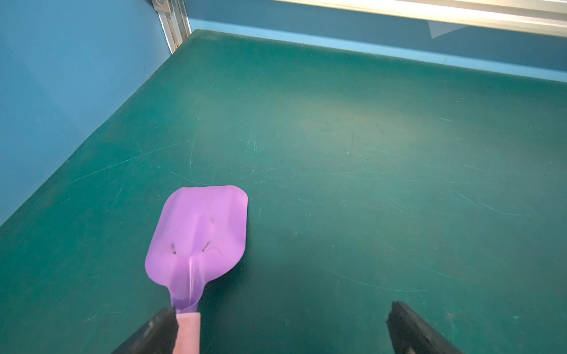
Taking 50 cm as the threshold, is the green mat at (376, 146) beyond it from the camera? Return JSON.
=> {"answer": false}
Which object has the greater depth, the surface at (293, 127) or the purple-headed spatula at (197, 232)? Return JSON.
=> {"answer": "surface at (293, 127)"}
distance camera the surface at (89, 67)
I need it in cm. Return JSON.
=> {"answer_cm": 26.1}
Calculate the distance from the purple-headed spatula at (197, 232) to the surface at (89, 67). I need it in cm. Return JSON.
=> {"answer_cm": 25.3}
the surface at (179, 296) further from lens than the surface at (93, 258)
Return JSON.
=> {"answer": false}
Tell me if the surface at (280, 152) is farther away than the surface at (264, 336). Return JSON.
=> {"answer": true}
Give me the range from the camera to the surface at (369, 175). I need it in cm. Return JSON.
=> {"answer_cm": 21.7}
